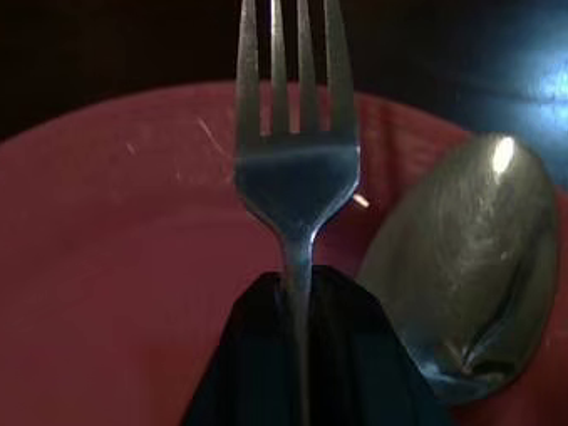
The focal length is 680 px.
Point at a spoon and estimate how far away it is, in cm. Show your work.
Pixel: (468, 260)
Endpoints: (420, 178), (537, 350)
Apparent span = sqrt((537 - 420)^2 + (350 - 178)^2) = 208 px
Actual span ≈ 3.9 cm
Distance = focal length * actual span / apparent span = 680 * 3.9 / 208 = 12.8 cm
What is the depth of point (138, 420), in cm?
14.2
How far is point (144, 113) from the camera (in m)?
0.159
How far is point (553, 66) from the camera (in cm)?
19.0
